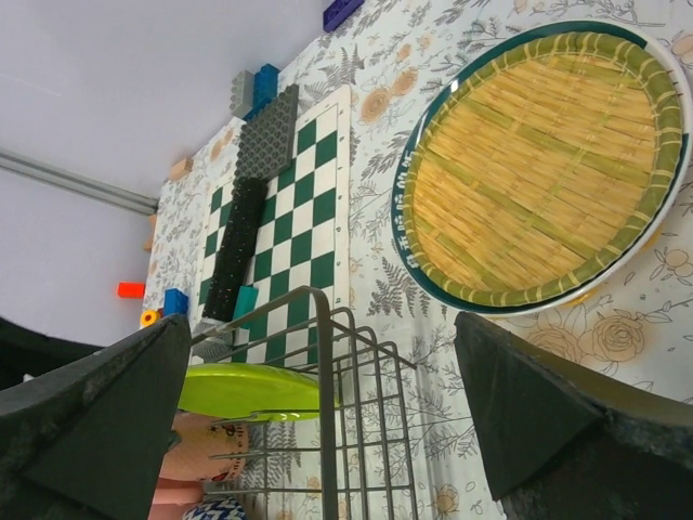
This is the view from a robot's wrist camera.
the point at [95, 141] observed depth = 82cm
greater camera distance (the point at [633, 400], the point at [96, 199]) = the point at [96, 199]
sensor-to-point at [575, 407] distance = 8cm
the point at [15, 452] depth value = 6cm
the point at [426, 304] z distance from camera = 37cm
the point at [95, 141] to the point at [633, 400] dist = 92cm
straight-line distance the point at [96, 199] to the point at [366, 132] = 70cm
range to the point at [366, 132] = 49cm
